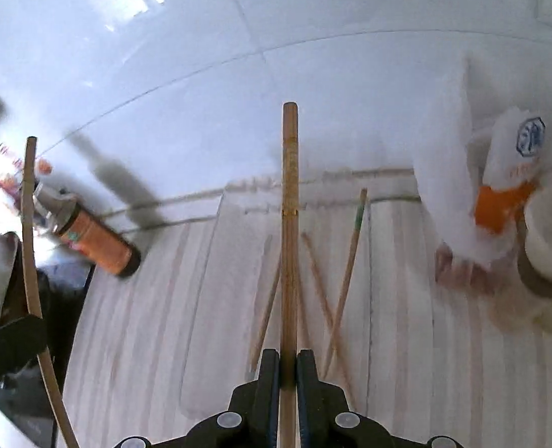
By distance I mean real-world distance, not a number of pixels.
Pixel x=207, y=125 lies at a distance from pixel x=230, y=260 of about 7 inches.
Pixel x=312, y=264 lies at a distance from pixel x=331, y=271 of about 1 inch.
Pixel x=504, y=70 lies at a distance from pixel x=227, y=346 of about 17 inches.
The distance from the camera to pixel x=407, y=312 is 12 inches.
Between pixel x=227, y=346 and pixel x=230, y=260, the one more in the foreground is pixel x=227, y=346.
Of pixel x=312, y=264 and pixel x=504, y=70, the more remote from the camera is pixel x=312, y=264.
